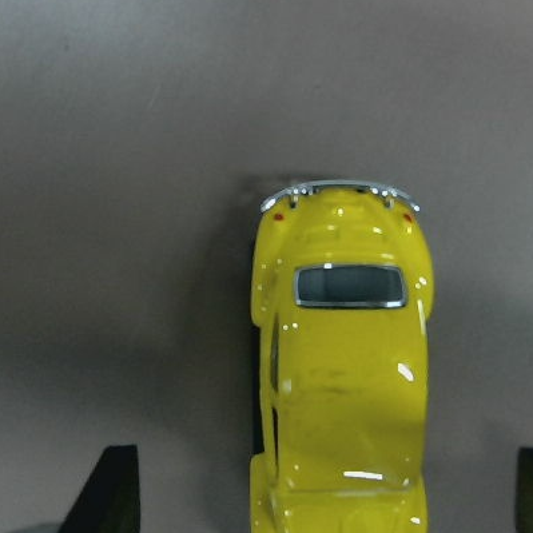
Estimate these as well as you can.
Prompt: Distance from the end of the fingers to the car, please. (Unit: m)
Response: 0.053 metres

